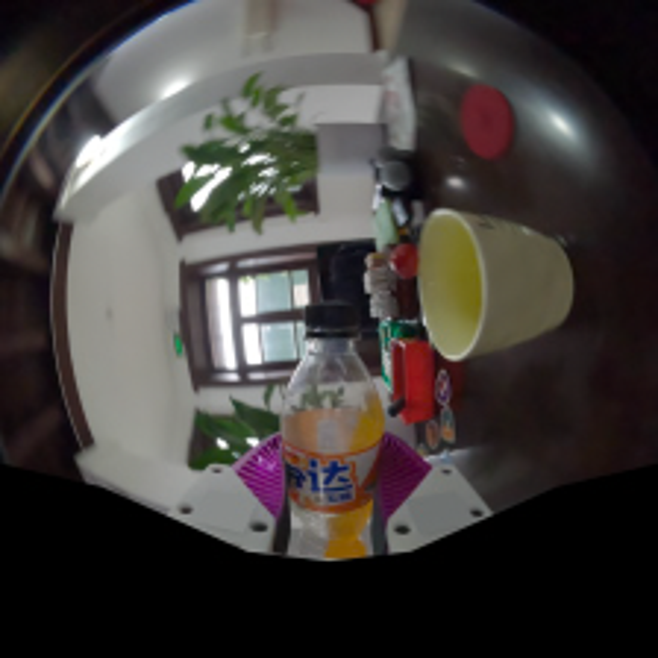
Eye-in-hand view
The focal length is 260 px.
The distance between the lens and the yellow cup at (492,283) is 10 cm.
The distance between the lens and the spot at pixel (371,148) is 47 cm.
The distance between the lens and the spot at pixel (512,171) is 14 cm.
